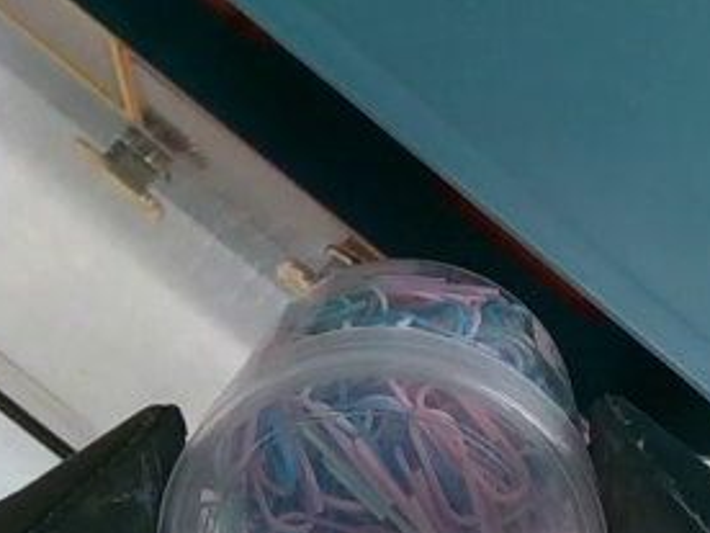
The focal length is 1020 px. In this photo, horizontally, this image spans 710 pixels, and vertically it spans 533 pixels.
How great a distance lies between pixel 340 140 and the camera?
25.5 cm

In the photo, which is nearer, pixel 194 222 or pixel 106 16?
pixel 106 16

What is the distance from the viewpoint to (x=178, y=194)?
398 mm

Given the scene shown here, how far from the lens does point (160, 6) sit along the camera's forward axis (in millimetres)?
255

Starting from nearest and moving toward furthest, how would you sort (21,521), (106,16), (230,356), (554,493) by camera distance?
(21,521) < (554,493) < (106,16) < (230,356)

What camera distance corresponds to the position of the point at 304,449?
12.3cm

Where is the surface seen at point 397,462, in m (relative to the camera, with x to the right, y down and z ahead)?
(0.005, 0.024, 0.122)

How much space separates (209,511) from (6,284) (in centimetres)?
28.9

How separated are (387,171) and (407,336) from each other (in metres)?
0.127

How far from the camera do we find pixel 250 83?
0.255m

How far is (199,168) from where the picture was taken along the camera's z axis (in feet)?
1.044

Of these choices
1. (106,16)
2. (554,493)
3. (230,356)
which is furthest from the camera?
(230,356)

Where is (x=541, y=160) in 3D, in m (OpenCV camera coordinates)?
(0.034, -0.019, 0.184)

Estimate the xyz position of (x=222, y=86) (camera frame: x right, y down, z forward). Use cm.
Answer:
(-3.2, -4.4, 25.4)

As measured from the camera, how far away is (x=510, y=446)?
12.2 cm

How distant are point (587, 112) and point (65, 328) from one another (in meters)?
0.261

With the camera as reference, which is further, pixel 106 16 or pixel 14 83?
pixel 14 83

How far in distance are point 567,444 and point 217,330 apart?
0.289 meters

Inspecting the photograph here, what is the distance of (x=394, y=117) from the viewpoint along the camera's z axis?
7.04 inches

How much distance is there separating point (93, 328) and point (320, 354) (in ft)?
0.929

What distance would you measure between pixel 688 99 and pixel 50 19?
17.9 centimetres

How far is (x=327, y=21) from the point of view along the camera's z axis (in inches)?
7.11

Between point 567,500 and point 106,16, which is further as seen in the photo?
point 106,16
